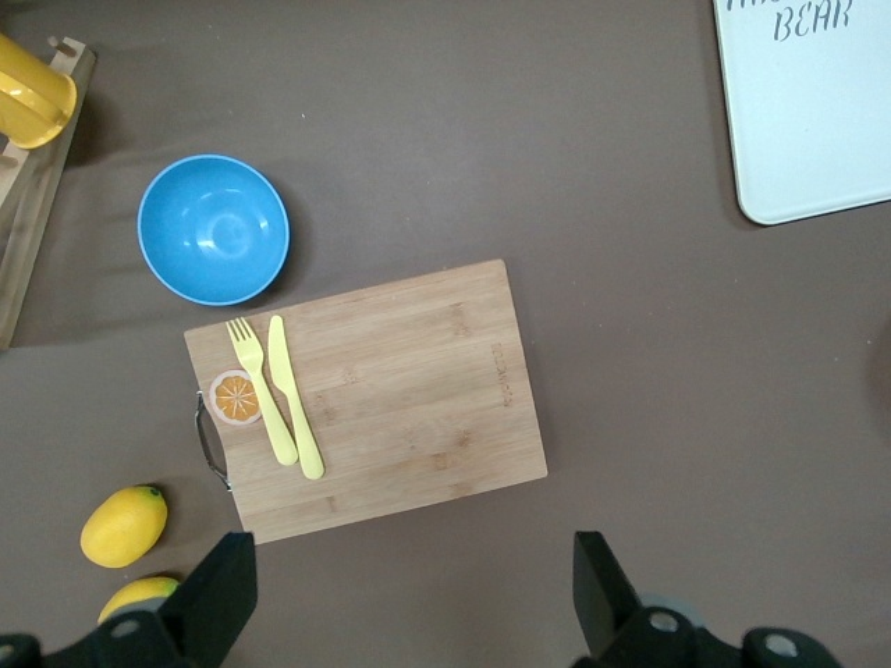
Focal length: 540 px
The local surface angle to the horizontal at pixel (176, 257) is 49 deg.
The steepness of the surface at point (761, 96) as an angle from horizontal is 1 deg.
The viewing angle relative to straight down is 8 deg.
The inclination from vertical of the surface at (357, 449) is 89 deg.
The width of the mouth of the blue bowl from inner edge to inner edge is 4.9 inches.
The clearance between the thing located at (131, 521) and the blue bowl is 7.9 inches.
